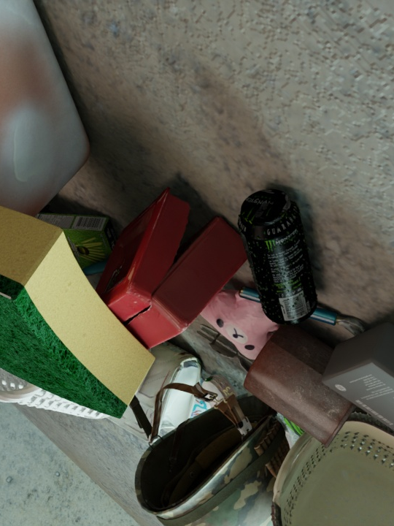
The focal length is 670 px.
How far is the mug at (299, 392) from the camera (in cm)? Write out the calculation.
Opposite edges: (261, 350), (351, 413)
Actual size parallel to the image plane ≈ 11.6 cm
Size in pixels = sqrt((351 - 261)^2 + (413 - 350)^2) = 110 px
Depth = focal length * actual size / size in pixels = 670 * 11.6 / 110 = 70.7 cm
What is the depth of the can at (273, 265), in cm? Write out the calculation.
Opposite edges: (262, 190), (295, 324)
Actual size parallel to the image plane ≈ 12.4 cm
Size in pixels = sqrt((295 - 262)^2 + (324 - 190)^2) = 138 px
Depth = focal length * actual size / size in pixels = 670 * 12.4 / 138 = 60.2 cm
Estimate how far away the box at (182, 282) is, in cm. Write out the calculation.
Opposite edges: (223, 217), (125, 325)
Actual size parallel to the image plane ≈ 15.3 cm
Size in pixels = sqrt((223 - 125)^2 + (325 - 217)^2) = 146 px
Depth = focal length * actual size / size in pixels = 670 * 15.3 / 146 = 70.2 cm
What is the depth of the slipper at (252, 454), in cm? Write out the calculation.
Opposite edges: (219, 376), (219, 511)
Actual size parallel to the image plane ≈ 19.5 cm
Size in pixels = 511 - 376 = 135 px
Depth = focal length * actual size / size in pixels = 670 * 19.5 / 135 = 96.8 cm
